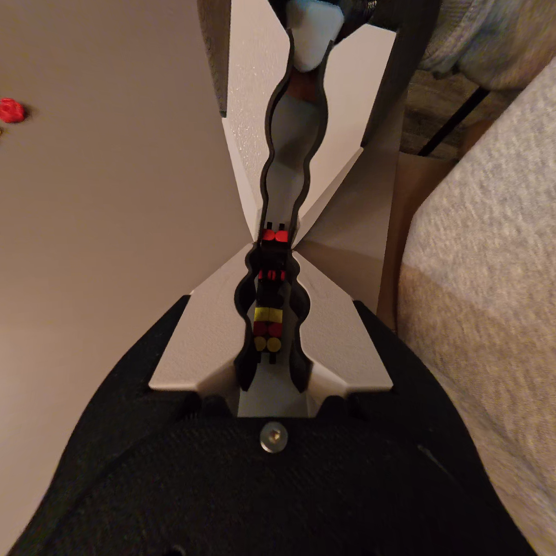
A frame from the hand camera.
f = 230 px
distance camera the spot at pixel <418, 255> Close to 159 millimetres.
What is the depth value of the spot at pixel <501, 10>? I'd estimate 159 millimetres.
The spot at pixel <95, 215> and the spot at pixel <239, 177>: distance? 99 millimetres
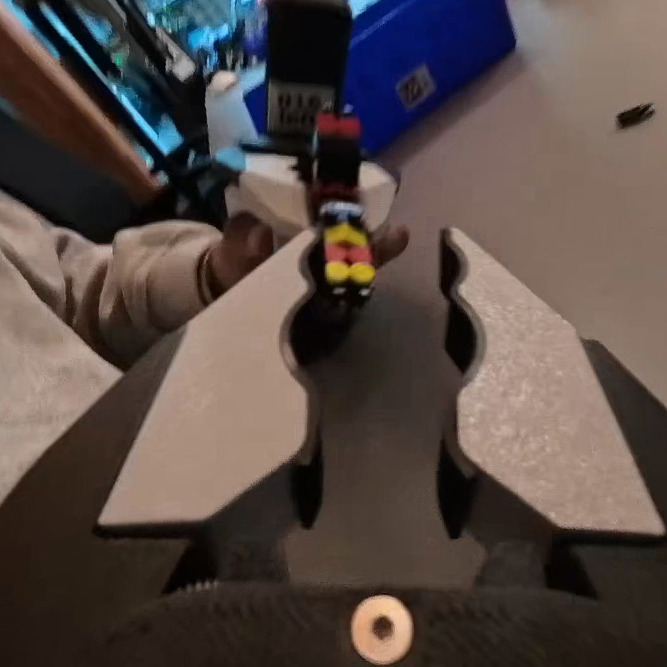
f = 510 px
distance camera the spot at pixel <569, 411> Close to 77 millimetres.
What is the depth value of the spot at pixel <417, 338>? I'd estimate 275 millimetres.
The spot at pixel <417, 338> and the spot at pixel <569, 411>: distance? 199 millimetres
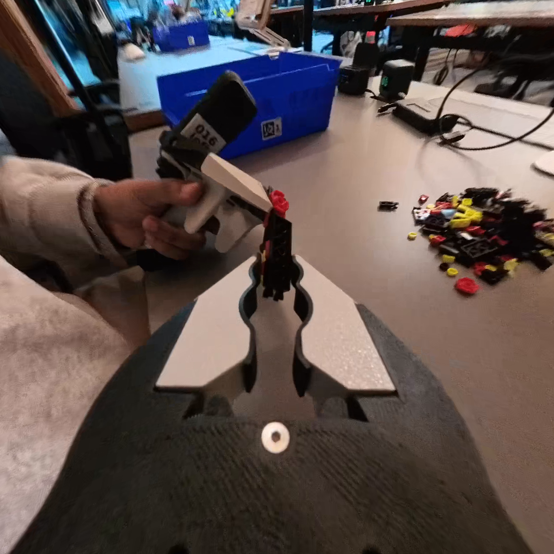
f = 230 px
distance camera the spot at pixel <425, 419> Close to 57 millimetres.
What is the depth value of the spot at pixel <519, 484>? I'd estimate 124 millimetres.
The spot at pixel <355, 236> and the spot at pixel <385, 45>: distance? 3233 millimetres
